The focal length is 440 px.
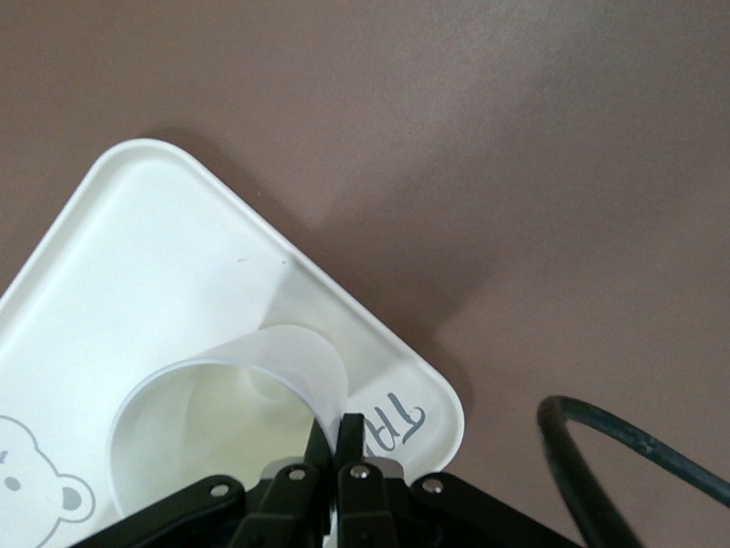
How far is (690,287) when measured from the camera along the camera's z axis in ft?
0.682

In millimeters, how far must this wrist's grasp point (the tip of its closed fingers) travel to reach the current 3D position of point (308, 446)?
31

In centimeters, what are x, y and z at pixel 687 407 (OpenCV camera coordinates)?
(16.1, 6.6, 22.0)

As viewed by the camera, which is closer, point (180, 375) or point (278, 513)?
point (278, 513)

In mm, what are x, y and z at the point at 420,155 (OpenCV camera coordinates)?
(25, -56, 204)

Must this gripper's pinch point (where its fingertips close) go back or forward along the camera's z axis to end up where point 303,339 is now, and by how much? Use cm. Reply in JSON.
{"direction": "forward", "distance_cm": 3.7}

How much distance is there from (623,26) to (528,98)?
0.048m

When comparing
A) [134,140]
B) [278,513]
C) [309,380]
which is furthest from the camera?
[134,140]

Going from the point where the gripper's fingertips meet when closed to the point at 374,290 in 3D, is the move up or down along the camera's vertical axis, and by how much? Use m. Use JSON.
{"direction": "up", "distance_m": 0.052}

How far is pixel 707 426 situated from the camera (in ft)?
0.726

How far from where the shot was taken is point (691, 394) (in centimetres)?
21.9

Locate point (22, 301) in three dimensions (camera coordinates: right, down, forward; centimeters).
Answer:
(-17.6, 1.3, 22.3)

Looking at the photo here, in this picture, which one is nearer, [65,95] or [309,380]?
[309,380]

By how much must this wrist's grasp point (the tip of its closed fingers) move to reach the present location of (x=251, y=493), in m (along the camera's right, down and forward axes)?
(-0.020, -0.002, -0.047)

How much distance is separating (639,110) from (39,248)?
11.18 inches

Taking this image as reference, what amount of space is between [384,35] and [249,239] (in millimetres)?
112

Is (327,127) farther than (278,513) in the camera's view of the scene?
Yes

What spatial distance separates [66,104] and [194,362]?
0.526 ft

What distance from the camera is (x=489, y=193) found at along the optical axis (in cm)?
20.6

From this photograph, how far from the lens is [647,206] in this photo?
20.2 centimetres

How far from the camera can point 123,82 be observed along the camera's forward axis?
20.6 centimetres

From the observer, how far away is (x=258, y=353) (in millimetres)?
154

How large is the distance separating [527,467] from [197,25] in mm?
272

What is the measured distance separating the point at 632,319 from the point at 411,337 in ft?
0.353

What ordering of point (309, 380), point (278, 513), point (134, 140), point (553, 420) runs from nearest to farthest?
1. point (278, 513)
2. point (309, 380)
3. point (134, 140)
4. point (553, 420)

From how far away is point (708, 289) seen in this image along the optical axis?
0.681ft

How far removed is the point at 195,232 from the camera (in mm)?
214
